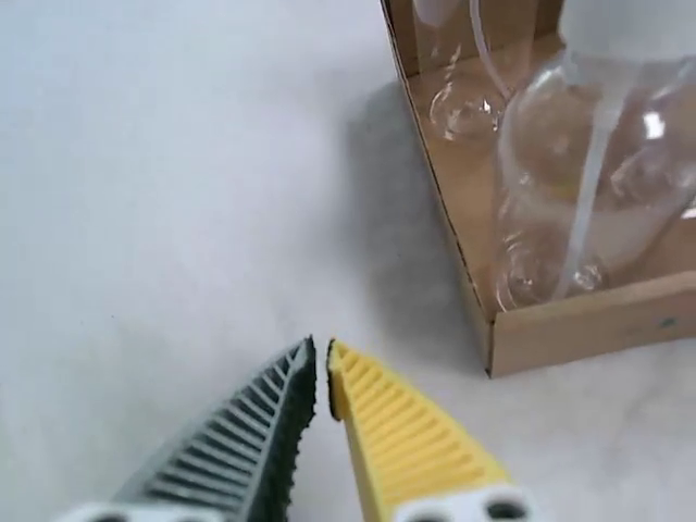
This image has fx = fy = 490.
### Taking the surface at x=435, y=208 as the closer one, how much farther is the surface at x=72, y=63?
Roughly 0.103 meters.

### Any idea how far the box wall near x=588, y=326 is from the surface at x=558, y=353?
Roughly 0.023 meters.

### Can you tell if the box wall near x=588, y=326 is more than 0.085 meters away from the camera? Answer yes or no.
Yes.

### If you stretched a string from the surface at x=72, y=63 straight to the surface at x=599, y=481, how long would it be?
Roughly 0.339 meters.

### depth check: the surface at x=281, y=265 beyond the surface at x=558, y=353? Answer yes or no.
Yes.

